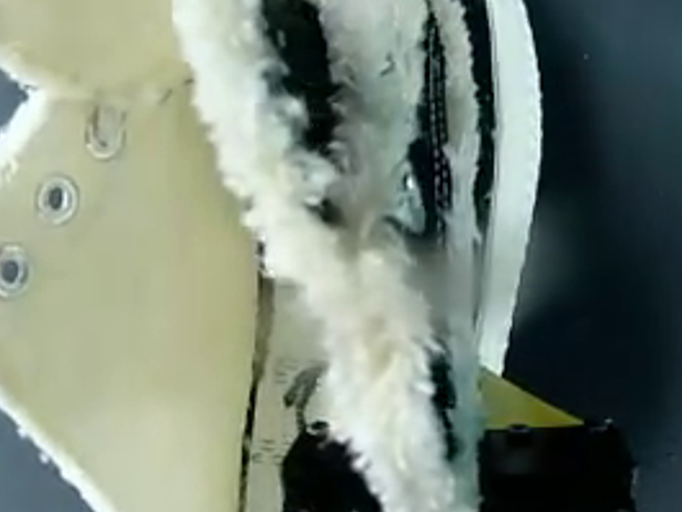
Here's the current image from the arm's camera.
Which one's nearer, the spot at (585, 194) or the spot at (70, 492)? The spot at (585, 194)
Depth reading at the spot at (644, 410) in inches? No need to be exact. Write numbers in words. Six inches
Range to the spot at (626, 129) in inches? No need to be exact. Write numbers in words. Six inches
